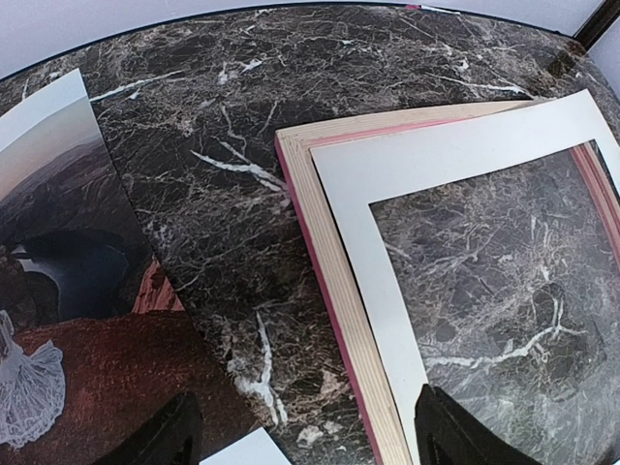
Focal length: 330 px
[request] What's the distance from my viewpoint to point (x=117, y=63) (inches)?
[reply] Looks like 9.9 inches.
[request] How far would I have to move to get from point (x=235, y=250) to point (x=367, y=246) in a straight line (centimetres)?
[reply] Around 8.5 centimetres, point to point.
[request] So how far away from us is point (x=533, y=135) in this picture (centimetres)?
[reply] Looks like 26.7 centimetres.
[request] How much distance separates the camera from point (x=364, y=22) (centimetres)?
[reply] Close to 29.4 centimetres.
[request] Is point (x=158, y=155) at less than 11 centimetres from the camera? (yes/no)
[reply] no
